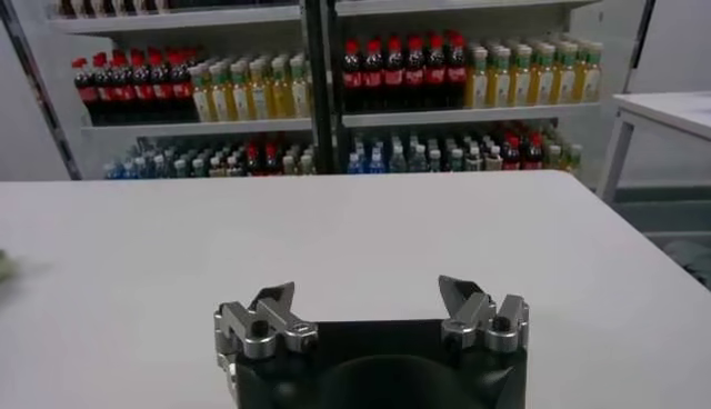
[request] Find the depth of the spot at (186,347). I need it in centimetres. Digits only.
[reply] 33.6
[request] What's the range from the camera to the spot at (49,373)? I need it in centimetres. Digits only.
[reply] 32.0
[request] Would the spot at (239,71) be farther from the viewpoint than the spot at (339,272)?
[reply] Yes.
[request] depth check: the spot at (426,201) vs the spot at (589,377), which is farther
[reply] spot at (426,201)
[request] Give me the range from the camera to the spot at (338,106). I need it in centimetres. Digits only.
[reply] 125.1
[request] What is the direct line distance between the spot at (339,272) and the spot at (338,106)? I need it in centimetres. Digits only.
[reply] 93.9
